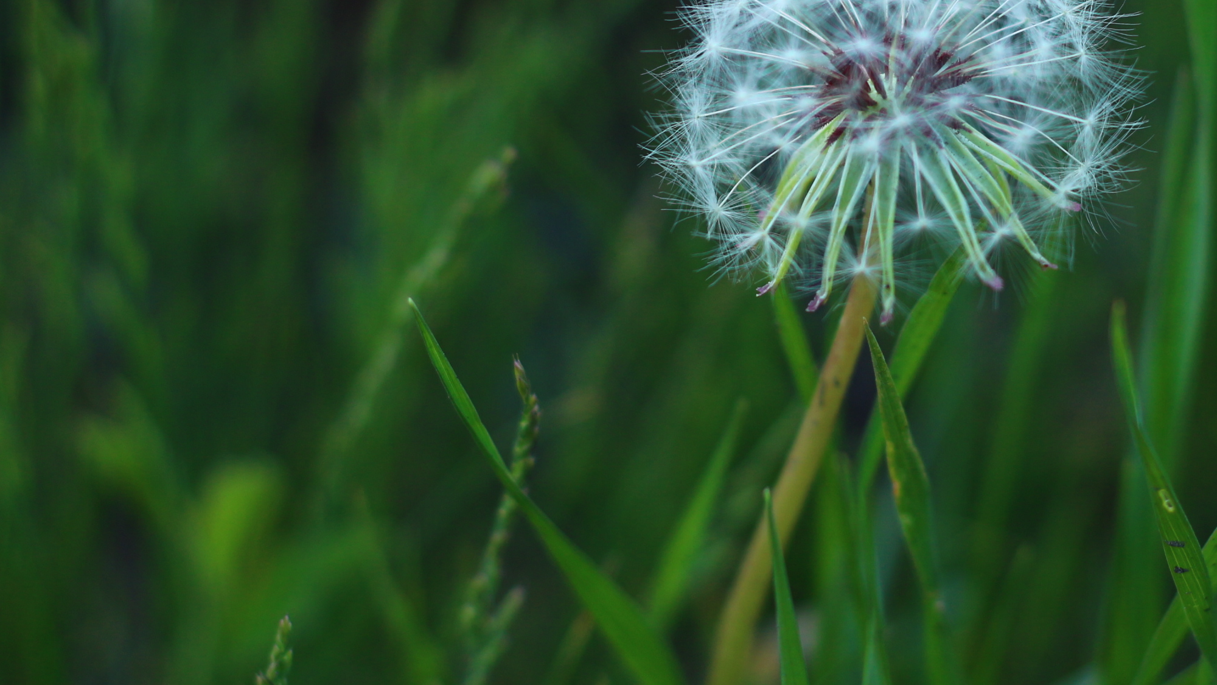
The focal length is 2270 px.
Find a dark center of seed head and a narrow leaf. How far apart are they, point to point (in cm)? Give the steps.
Dark center of seed head: pixel (888, 81), depth ≈ 19.2 cm
Narrow leaf: pixel (1197, 8), depth ≈ 20.9 cm
Difference across the image ≈ 2.9 cm
Depth difference = 20.9 - 19.2 = 1.7 cm
Straight-line distance = √(difference across the image² + depth difference²) = √(2.9² + 1.7²) = 3.4 cm
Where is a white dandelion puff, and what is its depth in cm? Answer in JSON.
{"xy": [892, 96], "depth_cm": 19.2}
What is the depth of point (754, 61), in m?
0.215
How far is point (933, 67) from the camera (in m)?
0.197
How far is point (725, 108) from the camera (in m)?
0.209
